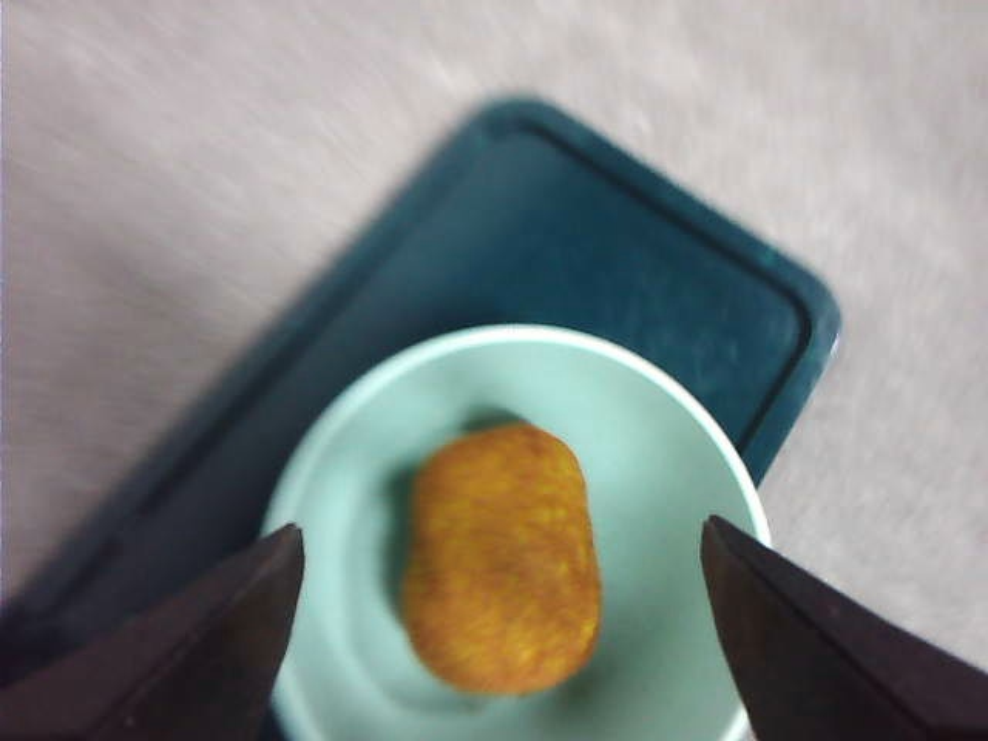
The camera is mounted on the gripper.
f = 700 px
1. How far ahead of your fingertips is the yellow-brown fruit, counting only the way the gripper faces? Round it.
5 cm
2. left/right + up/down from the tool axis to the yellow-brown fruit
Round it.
Left by 0 cm / down by 4 cm
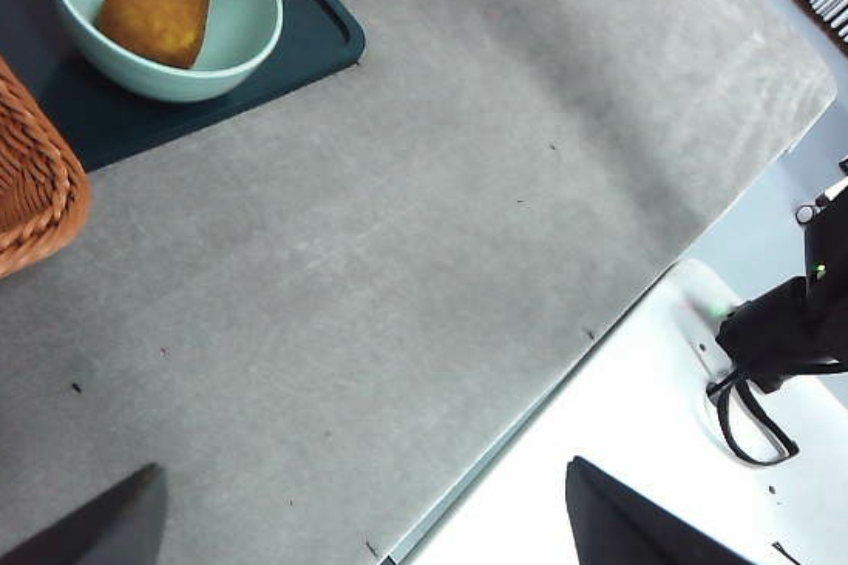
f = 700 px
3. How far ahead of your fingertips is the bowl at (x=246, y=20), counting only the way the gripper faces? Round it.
34 cm
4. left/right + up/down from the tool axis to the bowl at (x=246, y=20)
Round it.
Left by 7 cm / up by 9 cm
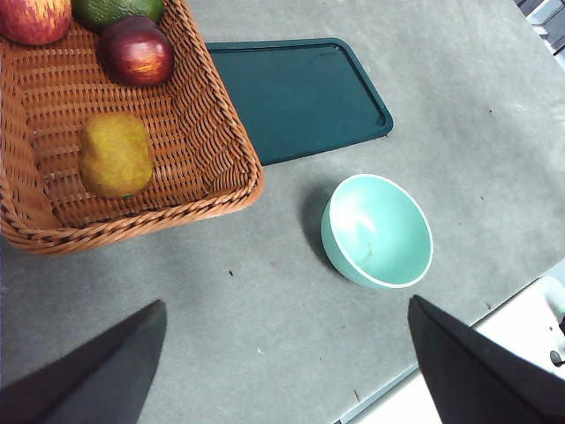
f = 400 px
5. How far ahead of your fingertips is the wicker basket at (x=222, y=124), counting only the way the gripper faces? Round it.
27 cm
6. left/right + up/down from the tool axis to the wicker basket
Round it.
Left by 6 cm / up by 2 cm
